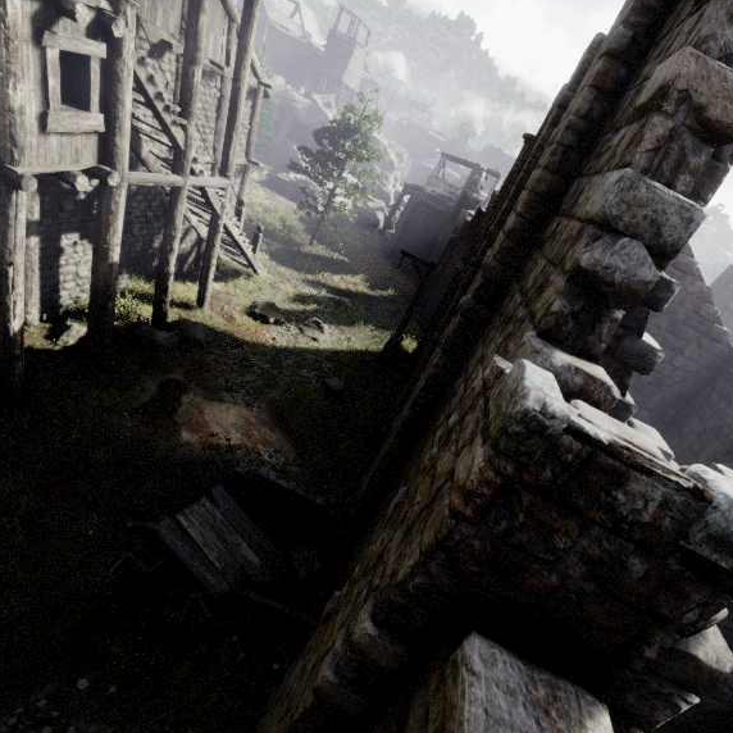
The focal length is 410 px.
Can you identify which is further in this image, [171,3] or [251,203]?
[251,203]

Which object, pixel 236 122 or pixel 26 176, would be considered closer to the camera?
pixel 26 176

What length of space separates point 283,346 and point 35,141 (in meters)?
9.52

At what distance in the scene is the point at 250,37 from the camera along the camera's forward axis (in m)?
11.8

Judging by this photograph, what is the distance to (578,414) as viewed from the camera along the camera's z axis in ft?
9.00

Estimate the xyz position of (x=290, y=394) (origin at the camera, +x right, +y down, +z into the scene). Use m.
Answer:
(-2.58, 0.96, 13.96)

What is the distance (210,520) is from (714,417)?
15928 mm

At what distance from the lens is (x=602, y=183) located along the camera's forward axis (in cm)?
367

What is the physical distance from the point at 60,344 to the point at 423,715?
13.1 meters

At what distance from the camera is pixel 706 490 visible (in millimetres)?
1646

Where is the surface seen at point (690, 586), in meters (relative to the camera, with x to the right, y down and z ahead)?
(1.47, 1.00, 1.80)

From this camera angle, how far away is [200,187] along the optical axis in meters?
12.9

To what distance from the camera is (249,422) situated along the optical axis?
1221cm

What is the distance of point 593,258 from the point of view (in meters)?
3.25

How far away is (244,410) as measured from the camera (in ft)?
41.1

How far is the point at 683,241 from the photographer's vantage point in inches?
130

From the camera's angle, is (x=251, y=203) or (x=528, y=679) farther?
(x=251, y=203)

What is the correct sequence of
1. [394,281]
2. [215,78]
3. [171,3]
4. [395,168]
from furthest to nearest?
[395,168], [394,281], [215,78], [171,3]

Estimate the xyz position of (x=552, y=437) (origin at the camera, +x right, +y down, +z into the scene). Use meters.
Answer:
(0.78, 0.30, 1.68)

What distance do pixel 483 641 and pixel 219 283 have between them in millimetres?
17969

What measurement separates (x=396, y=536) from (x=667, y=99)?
4070 mm

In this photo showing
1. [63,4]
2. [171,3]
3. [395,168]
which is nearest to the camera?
[63,4]

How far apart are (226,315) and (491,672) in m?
16.1
